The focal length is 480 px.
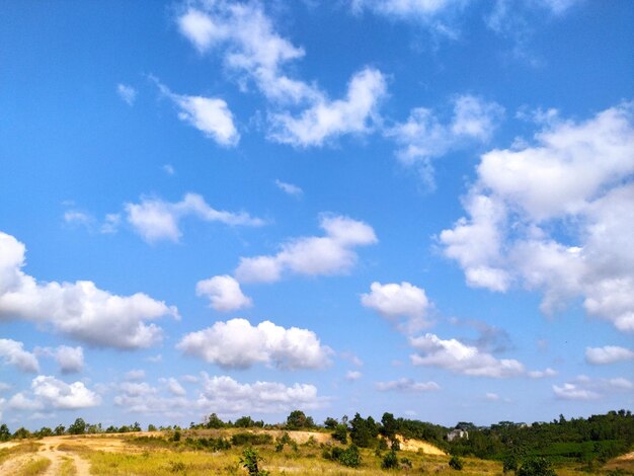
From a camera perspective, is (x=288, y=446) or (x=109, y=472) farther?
(x=288, y=446)

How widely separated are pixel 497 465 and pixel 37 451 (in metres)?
64.7

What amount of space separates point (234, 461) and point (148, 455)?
14.2 m

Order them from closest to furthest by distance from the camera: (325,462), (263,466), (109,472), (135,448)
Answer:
(109,472)
(263,466)
(325,462)
(135,448)

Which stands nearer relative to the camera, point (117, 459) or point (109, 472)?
point (109, 472)

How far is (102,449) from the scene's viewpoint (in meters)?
65.8

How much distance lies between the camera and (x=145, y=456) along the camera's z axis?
54719 millimetres

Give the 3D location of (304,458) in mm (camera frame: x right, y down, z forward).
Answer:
(-1638, 28497, 62406)

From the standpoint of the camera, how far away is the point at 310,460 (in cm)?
5888

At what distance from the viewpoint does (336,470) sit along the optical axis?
46688 millimetres

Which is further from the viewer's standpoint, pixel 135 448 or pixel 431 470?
pixel 135 448

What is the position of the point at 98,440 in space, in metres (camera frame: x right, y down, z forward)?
(-34.50, 31.94, 76.25)

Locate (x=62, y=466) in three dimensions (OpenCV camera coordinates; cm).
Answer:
(-2369, 2125, 4488)

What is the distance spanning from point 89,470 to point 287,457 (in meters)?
27.8

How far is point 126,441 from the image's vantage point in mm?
75688

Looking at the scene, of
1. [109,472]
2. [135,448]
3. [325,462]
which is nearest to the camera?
[109,472]

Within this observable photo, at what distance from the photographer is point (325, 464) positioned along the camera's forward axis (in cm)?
5475

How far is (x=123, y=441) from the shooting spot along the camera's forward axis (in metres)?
75.8

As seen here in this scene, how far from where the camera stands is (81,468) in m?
43.3

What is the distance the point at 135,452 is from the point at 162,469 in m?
25.7

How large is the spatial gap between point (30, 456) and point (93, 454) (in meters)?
6.65

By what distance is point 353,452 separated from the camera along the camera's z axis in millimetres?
57812

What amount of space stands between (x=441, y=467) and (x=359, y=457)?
10434mm
